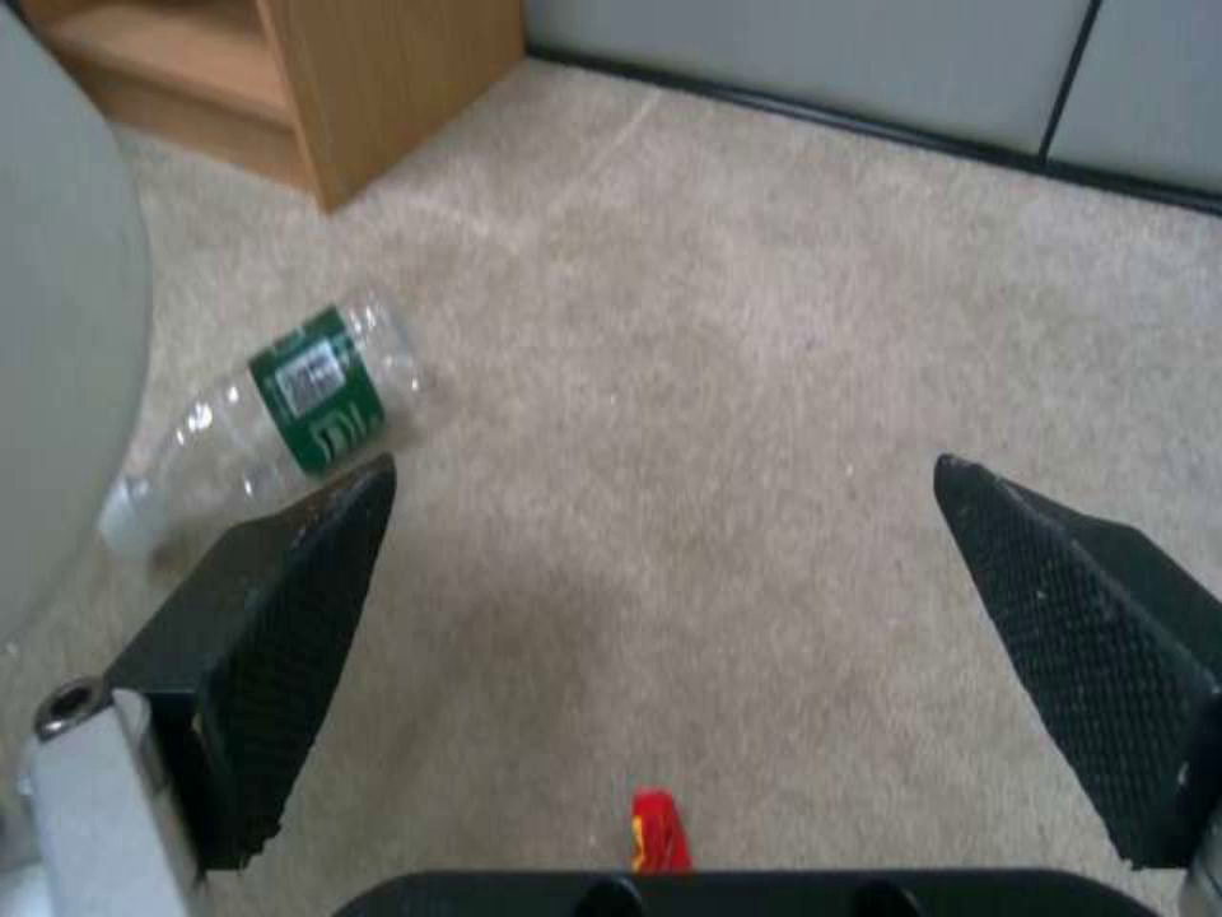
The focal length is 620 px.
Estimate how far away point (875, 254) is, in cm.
47.3
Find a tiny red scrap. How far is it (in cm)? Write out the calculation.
Location: (656, 827)
Endpoints: (630, 831), (685, 831)
Size in pixels = 685 − 630 = 55 px
Physical size ≈ 2.2 cm
Distance = focal length × physical size ÷ size in pixels = 620 × 2.2 ÷ 55 = 24.8 cm
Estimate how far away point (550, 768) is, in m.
0.262
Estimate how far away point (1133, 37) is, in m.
0.469
